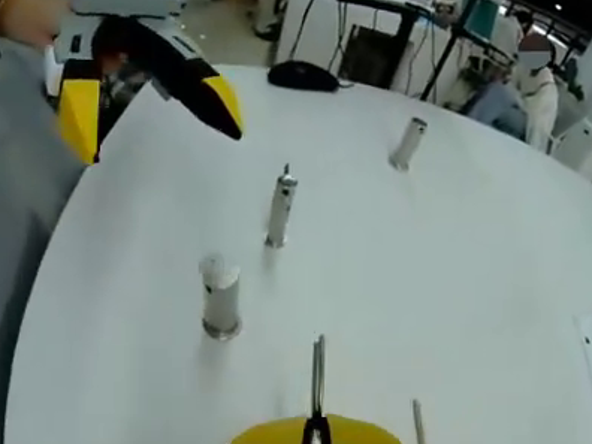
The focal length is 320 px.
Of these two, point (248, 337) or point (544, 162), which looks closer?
point (248, 337)

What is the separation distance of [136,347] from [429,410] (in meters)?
0.209

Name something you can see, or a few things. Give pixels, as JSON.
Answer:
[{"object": "cotter pin", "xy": [320, 368]}]

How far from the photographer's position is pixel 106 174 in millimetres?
276

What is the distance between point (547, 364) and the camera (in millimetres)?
220

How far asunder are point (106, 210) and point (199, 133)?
5.45 inches

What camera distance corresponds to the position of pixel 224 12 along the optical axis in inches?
148.94

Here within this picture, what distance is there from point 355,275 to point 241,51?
9.686 feet

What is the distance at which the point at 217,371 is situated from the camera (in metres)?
0.178

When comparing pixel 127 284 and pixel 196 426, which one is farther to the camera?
pixel 127 284

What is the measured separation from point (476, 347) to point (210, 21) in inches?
170.88

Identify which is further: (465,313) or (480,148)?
(480,148)

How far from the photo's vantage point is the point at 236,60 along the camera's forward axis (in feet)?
8.015

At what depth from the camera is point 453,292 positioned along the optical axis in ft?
0.840

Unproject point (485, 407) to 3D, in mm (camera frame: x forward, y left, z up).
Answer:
(185, -152, -140)

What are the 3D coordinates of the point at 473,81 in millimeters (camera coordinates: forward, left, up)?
(1996, -1323, 1151)

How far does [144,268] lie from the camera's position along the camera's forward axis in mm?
217

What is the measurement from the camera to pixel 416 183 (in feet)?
1.157
